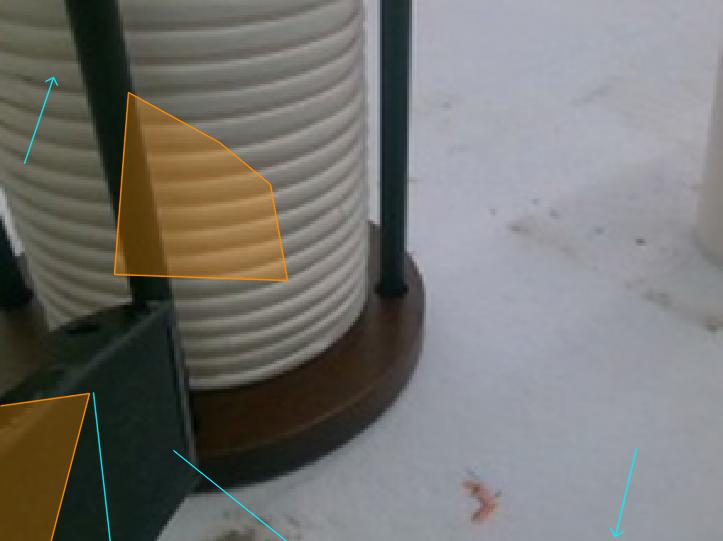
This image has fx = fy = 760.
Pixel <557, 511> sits 0.150 m from the camera.
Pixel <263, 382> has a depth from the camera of 0.167 m.
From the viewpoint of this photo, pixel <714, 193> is 0.220 m away.
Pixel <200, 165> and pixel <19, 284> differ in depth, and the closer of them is pixel <200, 165>.
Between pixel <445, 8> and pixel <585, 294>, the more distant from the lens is pixel <445, 8>.
